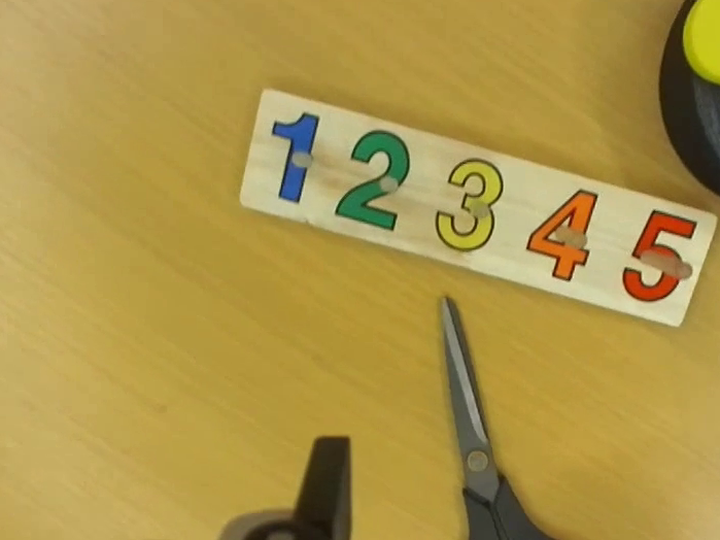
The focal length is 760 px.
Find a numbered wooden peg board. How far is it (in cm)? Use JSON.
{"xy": [389, 184], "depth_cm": 34.8}
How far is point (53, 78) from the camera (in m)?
0.353
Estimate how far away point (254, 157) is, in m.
0.349
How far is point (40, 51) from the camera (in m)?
0.350
